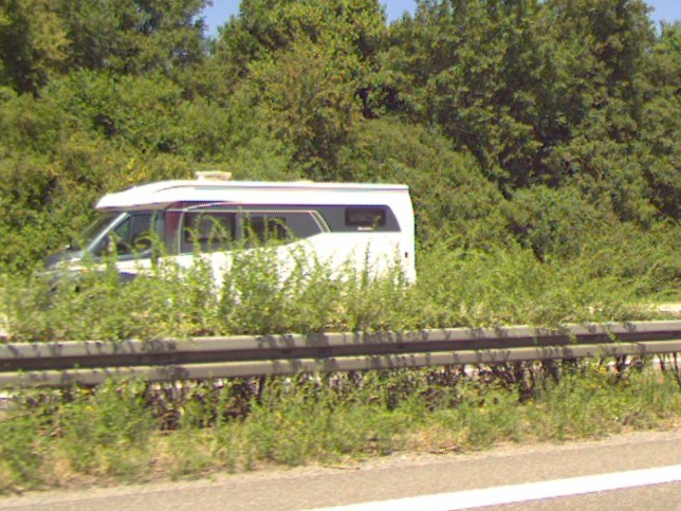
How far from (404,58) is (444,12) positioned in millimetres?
2802

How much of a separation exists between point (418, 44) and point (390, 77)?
5.35 ft

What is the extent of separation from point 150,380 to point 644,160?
36.1 m

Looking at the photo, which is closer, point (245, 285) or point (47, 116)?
point (245, 285)

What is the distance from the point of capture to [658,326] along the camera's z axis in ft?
31.9

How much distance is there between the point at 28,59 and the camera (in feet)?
115

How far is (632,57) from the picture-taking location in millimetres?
47844

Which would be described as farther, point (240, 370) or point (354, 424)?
point (240, 370)

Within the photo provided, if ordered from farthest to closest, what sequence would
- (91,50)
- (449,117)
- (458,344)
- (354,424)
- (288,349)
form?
(449,117), (91,50), (458,344), (288,349), (354,424)

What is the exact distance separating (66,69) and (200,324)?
1186 inches

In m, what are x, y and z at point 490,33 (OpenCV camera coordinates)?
(5.70, -8.10, 38.94)

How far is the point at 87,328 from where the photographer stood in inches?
292

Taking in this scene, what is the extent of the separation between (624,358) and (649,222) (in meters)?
32.3

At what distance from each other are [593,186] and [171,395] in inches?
1312

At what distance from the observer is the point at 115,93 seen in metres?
34.9

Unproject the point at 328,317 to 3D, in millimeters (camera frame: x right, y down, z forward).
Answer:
(-79, 480, 8381)

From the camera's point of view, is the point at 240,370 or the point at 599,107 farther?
the point at 599,107

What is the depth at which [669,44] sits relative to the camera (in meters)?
52.6

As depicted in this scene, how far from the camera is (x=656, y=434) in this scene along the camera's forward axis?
7.58 metres

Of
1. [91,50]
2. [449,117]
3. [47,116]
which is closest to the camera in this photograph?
[47,116]

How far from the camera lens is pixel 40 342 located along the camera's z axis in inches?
286

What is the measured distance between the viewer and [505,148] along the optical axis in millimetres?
37569

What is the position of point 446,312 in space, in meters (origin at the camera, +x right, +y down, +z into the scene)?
(0.91, 0.47, 8.78)
